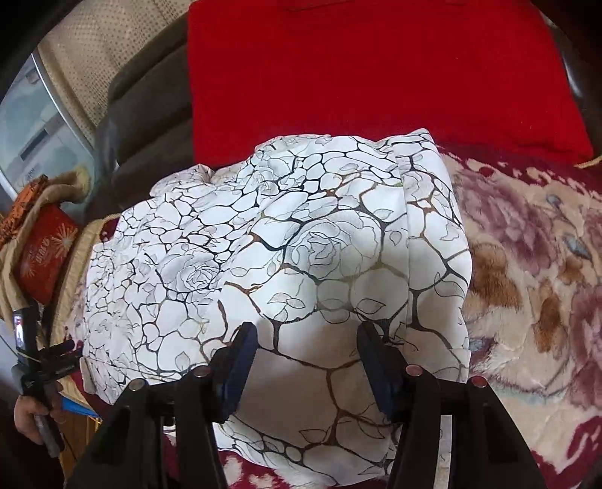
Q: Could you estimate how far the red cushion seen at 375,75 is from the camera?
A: Roughly 23.8 centimetres
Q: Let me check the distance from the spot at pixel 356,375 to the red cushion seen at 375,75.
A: Roughly 36.0 centimetres
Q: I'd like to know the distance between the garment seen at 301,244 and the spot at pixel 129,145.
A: Roughly 66.4 centimetres
